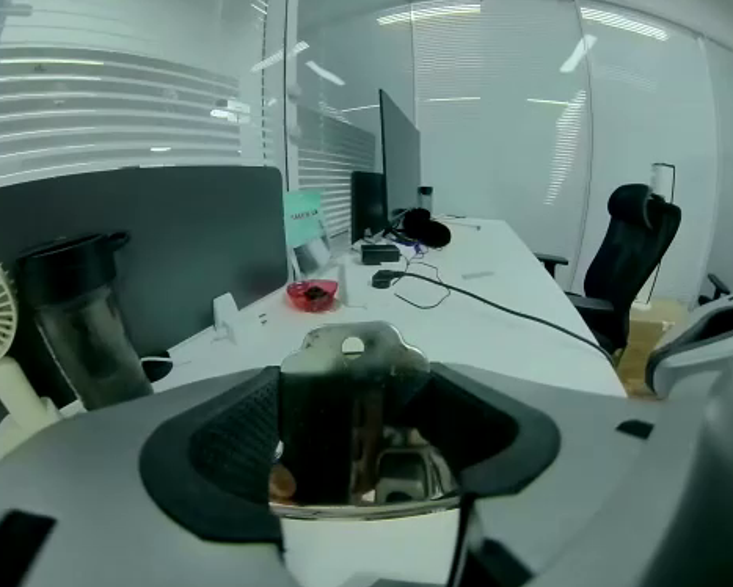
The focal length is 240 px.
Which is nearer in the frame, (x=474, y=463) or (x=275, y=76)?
(x=474, y=463)

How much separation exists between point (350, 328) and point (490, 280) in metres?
0.543

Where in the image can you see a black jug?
(83, 322)

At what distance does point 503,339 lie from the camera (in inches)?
13.36

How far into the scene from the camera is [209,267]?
29.9 centimetres

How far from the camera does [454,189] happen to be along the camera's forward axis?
4.648 feet

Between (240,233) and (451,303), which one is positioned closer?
(240,233)

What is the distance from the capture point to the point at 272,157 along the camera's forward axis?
0.404m

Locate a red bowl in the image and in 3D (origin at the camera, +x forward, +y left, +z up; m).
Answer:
[313,298], at (0.410, 0.093, -0.011)

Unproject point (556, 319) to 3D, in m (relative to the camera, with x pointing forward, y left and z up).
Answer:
(0.375, -0.345, -0.057)

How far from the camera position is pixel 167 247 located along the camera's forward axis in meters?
0.232

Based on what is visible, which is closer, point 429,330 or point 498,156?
point 429,330

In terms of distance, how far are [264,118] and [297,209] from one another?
20.0 centimetres

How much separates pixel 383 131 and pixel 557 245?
1466mm

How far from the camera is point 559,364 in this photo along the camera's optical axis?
0.278 m

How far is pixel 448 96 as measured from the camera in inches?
46.47

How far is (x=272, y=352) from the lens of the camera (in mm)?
312

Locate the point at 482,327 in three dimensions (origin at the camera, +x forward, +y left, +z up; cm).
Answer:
(37.2, -18.9, -5.8)

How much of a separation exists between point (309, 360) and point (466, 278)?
537 mm
